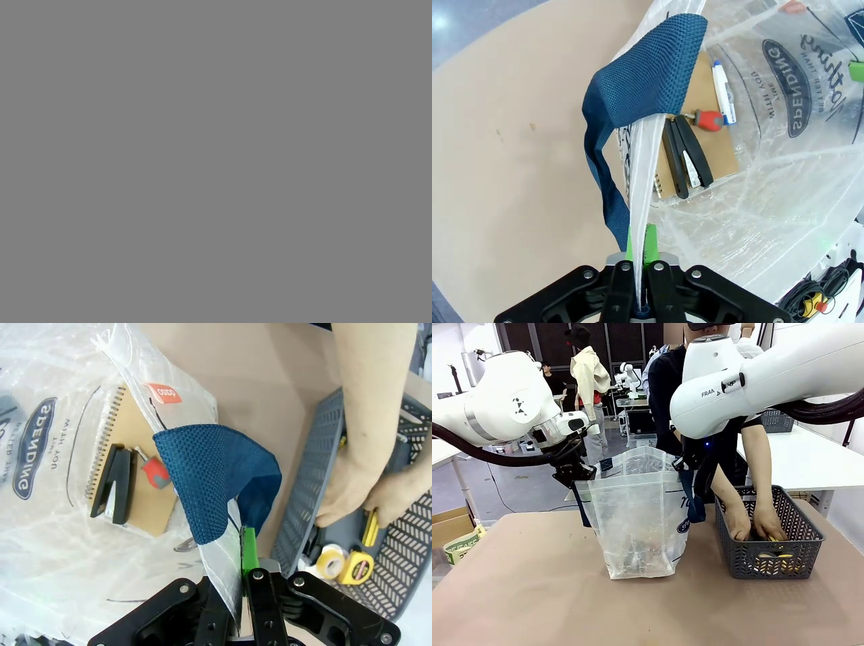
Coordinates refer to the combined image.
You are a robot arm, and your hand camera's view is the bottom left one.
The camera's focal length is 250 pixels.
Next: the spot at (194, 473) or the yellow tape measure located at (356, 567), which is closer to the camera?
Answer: spot at (194, 473)
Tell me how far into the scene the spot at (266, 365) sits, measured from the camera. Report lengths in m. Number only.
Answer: 0.367
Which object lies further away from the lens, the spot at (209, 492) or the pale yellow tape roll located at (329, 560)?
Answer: pale yellow tape roll located at (329, 560)
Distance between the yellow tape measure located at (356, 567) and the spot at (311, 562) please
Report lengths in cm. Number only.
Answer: 9.2
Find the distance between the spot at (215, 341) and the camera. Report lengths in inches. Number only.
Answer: 14.5
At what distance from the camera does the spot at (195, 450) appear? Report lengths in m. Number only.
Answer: 0.095
